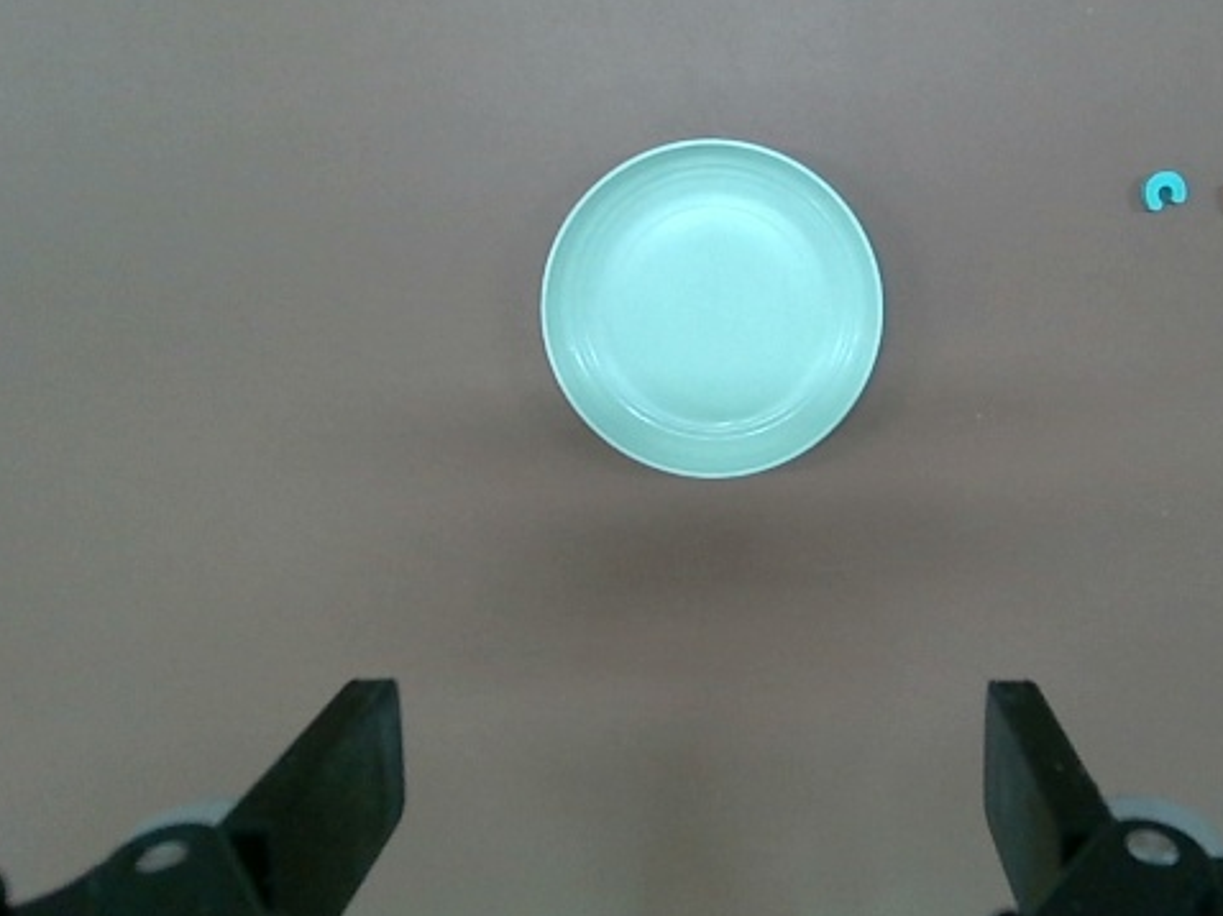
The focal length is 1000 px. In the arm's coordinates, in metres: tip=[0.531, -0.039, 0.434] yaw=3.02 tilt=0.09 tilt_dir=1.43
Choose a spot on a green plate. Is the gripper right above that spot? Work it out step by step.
Green plate: pixel (712, 277)
Where the gripper would land: (741, 300)
Gap right in the picture ≈ -0.017 m
Gap up in the picture ≈ 0.014 m
Picture right, in the arm's axes = (cos(yaw), sin(yaw)) = (cos(3.02), sin(3.02)) = (-0.993, 0.121)
Picture up, in the arm's axes = (-sin(yaw), cos(yaw)) = (-0.121, -0.993)
Move = gap right × picture right + gap up × picture up = -0.017 × (-0.993, 0.121) + 0.014 × (-0.121, -0.993) = (0.015, -0.016) m
Target = tip + move = (0.531, -0.039) + (0.015, -0.016) = (0.546, -0.055) m
Length of the move = √(0.015² + (-0.016)²) = 0.022 m
Lined up (within 0.02 m)? 0.022 ≥ 0.02, so no
